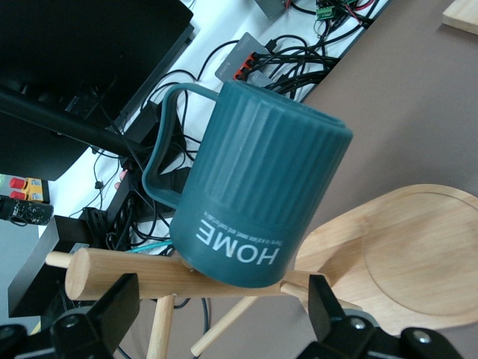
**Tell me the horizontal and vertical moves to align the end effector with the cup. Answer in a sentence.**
Aligning the claw with the cup in the gripper's frame takes 2.0 cm to the right and 6.0 cm up.

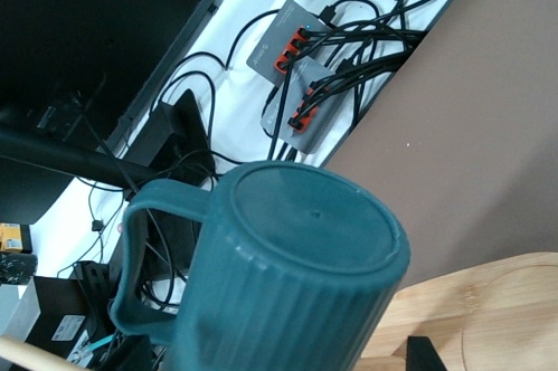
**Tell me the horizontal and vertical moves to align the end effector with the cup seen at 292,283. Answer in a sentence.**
Aligning the claw with the cup seen at 292,283 in the gripper's frame takes 0.7 cm to the right and 4.0 cm up.

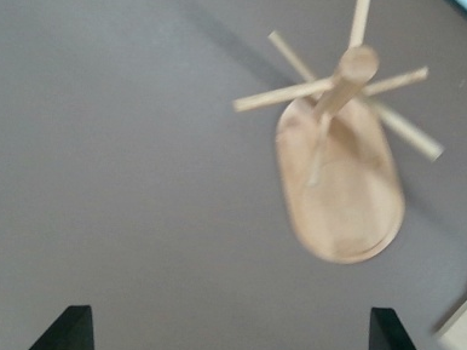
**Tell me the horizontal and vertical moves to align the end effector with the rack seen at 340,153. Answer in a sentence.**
Aligning the claw with the rack seen at 340,153 in the gripper's frame takes 10.9 cm to the right and 3.1 cm up.

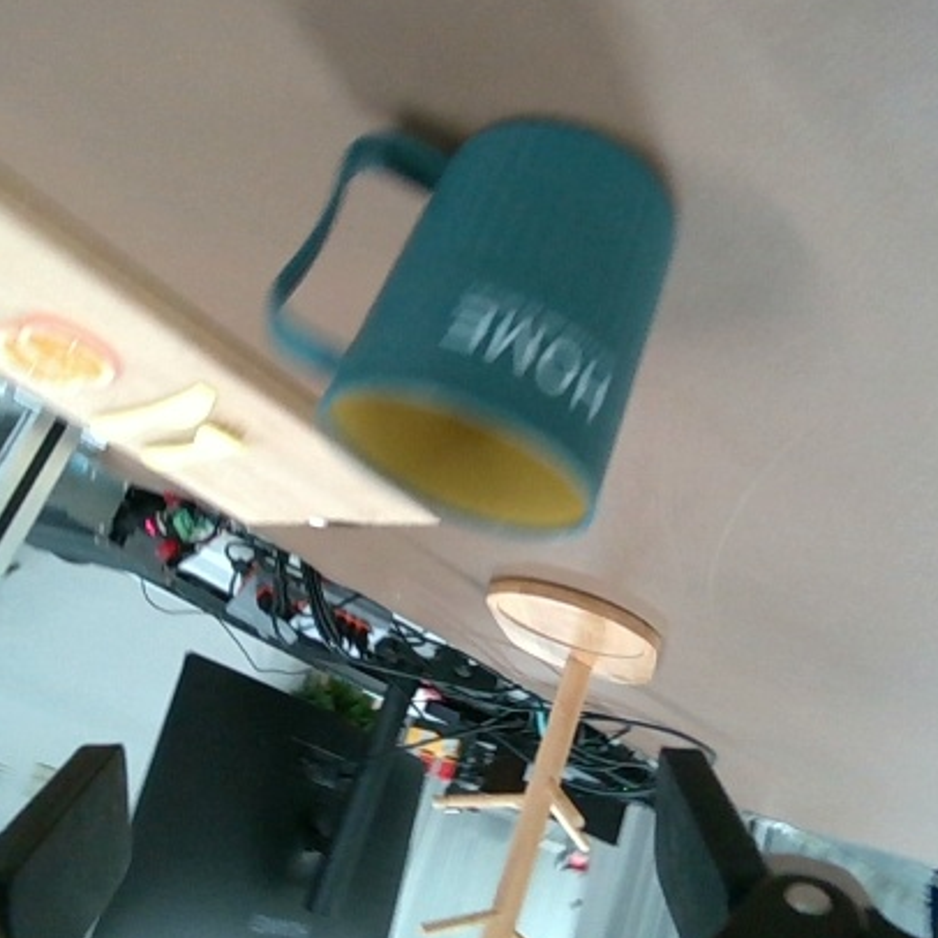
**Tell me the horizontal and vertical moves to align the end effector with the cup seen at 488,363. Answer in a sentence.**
Aligning the claw with the cup seen at 488,363 in the gripper's frame takes 2.0 cm to the right and 8.1 cm up.

